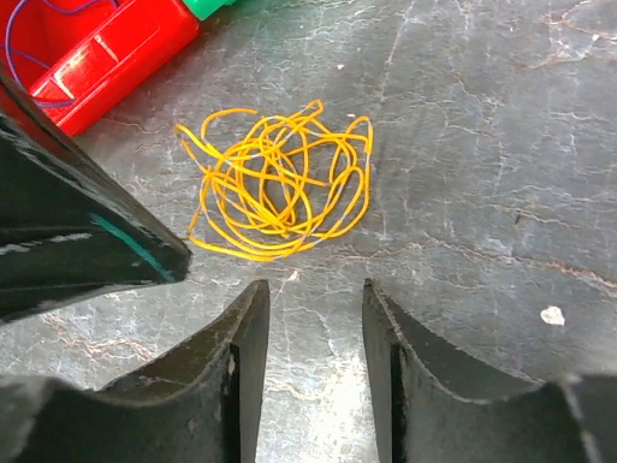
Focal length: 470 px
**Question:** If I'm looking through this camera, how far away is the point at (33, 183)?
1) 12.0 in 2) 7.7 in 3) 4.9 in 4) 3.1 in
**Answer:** 3) 4.9 in

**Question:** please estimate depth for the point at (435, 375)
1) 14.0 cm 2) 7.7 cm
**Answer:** 2) 7.7 cm

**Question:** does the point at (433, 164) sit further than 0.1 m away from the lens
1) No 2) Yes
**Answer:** 2) Yes

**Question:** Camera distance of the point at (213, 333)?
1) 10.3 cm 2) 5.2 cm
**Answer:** 1) 10.3 cm

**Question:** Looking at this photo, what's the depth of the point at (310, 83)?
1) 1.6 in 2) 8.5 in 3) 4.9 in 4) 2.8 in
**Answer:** 2) 8.5 in

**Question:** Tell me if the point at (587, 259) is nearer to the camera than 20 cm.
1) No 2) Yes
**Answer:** 2) Yes

